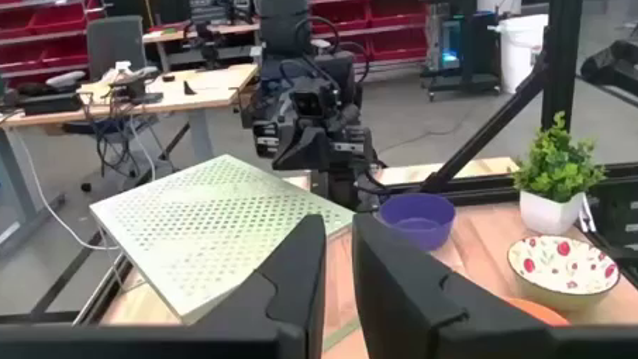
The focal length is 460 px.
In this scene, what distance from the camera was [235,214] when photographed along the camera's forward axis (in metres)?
0.566

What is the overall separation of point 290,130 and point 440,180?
0.323 meters

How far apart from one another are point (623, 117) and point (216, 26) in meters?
3.358

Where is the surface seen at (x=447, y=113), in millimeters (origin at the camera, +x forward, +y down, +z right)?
(3680, -534, 1023)

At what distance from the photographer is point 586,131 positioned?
9.994 feet

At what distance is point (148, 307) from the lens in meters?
0.656

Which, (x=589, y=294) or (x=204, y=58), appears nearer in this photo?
(x=589, y=294)

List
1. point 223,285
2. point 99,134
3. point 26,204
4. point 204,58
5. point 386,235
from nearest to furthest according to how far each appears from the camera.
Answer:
1. point 386,235
2. point 223,285
3. point 99,134
4. point 26,204
5. point 204,58

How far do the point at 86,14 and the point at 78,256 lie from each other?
9.786 feet

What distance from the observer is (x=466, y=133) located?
327.8 centimetres

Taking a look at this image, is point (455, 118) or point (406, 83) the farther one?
point (406, 83)

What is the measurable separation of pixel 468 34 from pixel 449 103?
0.626m

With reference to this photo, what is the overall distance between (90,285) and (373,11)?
3422 millimetres

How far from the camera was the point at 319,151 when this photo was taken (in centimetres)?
61.0

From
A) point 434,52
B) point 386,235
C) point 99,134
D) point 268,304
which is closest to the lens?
point 268,304

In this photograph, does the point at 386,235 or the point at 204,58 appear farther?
the point at 204,58

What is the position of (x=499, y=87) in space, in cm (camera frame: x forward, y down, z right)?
(402.5, -80.6, 157.7)

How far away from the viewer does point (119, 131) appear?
97.51 inches

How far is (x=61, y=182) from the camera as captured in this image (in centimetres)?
326.0

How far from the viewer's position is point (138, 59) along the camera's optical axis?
2789 mm

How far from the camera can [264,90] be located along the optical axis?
2.144 feet

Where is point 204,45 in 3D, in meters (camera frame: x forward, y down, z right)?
(3.882, -1.166, -0.994)

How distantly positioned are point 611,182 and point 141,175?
2.901 metres
